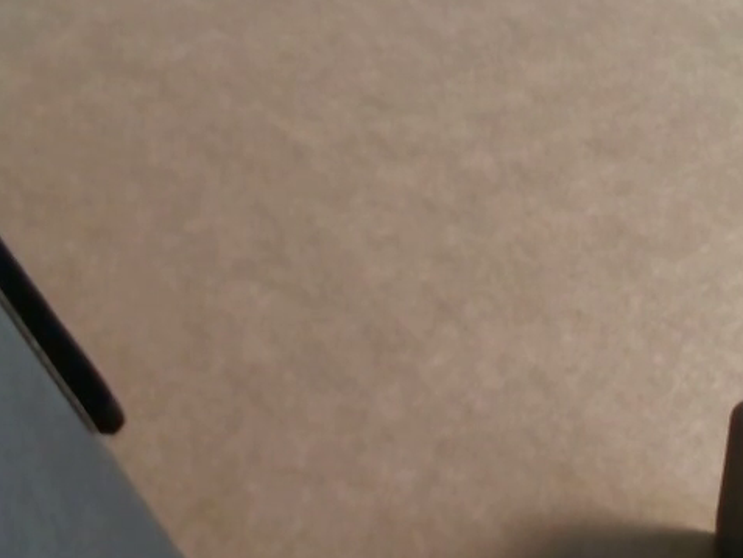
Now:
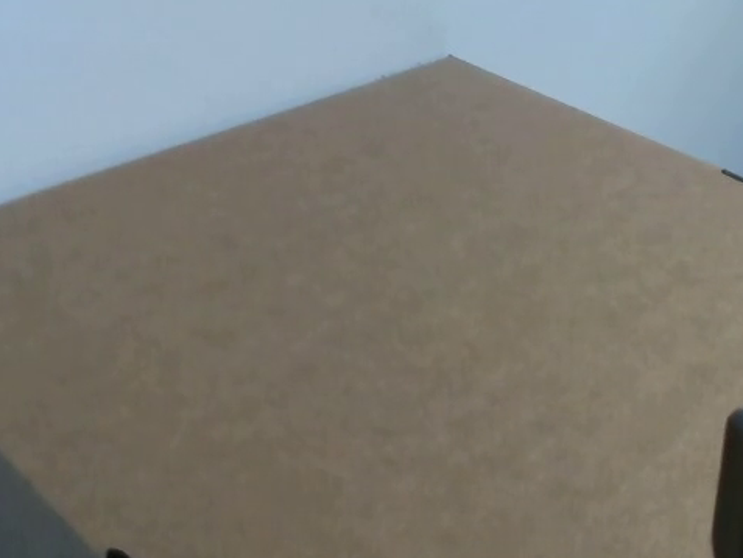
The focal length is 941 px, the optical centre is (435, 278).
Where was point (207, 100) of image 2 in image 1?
out of view
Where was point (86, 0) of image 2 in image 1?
out of view
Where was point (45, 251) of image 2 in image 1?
out of view
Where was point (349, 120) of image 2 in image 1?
out of view
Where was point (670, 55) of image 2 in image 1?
out of view
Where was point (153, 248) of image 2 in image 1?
out of view
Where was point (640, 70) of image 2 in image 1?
out of view
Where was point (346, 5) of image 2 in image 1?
out of view
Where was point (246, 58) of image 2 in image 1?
out of view
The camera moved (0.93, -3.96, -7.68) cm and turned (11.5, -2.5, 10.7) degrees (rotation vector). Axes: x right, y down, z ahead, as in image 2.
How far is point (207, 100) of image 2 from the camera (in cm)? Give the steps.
In image 1: out of view, so can't triangulate
Estimated depth ≈ 39.7 cm
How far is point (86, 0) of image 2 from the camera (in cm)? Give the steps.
In image 1: out of view, so can't triangulate
Estimated depth ≈ 34.1 cm
